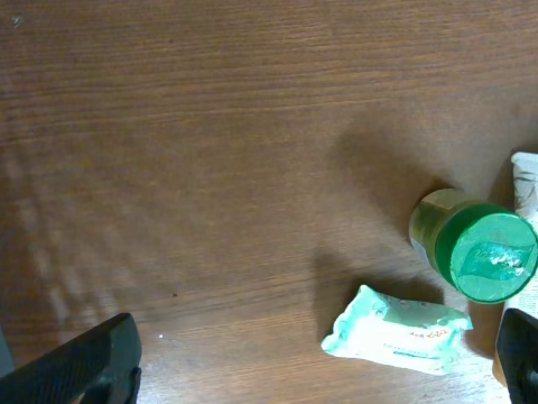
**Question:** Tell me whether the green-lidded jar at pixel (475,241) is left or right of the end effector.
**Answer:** right

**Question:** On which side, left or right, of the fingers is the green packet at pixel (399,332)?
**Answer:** right

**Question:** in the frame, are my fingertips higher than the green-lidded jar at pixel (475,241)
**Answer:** no

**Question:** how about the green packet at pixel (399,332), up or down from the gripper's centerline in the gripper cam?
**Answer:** down

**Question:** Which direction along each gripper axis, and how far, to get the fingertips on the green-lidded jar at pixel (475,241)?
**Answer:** 102 mm right, 56 mm down, 133 mm forward

